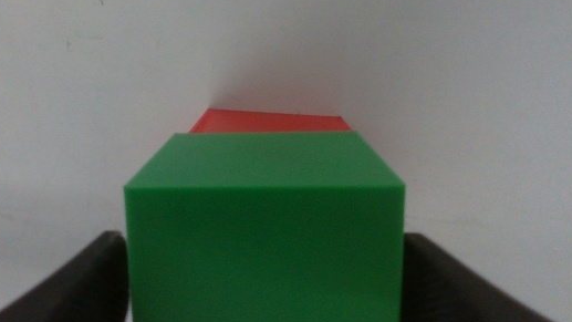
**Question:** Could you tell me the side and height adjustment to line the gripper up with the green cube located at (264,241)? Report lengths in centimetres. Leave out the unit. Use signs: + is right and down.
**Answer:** (0.0, -1.8)

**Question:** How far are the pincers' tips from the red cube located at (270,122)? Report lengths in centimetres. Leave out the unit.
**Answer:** 7.1

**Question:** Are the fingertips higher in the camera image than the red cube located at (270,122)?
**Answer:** no

